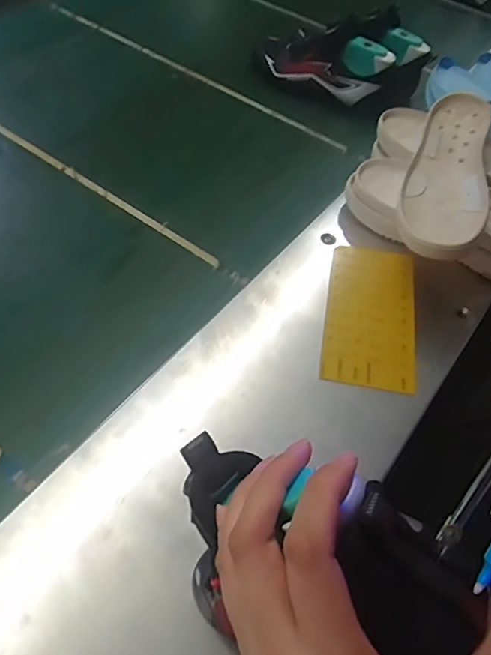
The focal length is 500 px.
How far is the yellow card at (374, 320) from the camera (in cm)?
56.1
